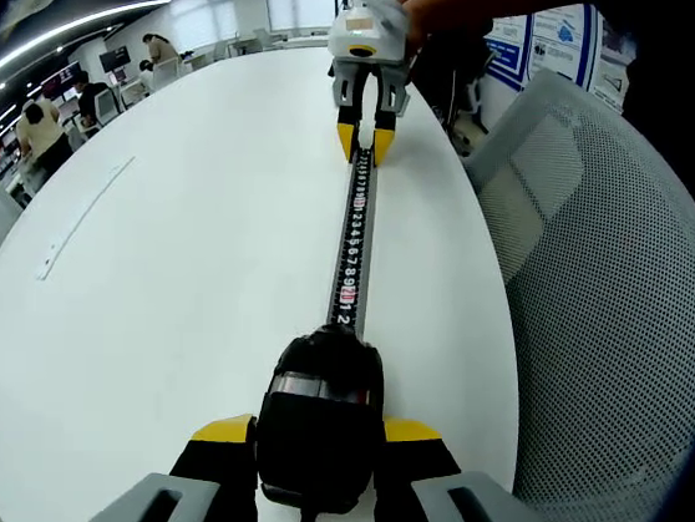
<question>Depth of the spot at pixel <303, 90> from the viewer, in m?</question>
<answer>0.530</answer>
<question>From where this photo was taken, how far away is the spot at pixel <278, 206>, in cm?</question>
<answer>26.1</answer>
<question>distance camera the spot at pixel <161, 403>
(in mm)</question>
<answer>137</answer>
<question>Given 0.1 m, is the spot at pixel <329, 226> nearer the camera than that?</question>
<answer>no</answer>
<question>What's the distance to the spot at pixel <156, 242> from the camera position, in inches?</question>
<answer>9.1</answer>
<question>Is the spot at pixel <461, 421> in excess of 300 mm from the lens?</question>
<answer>no</answer>
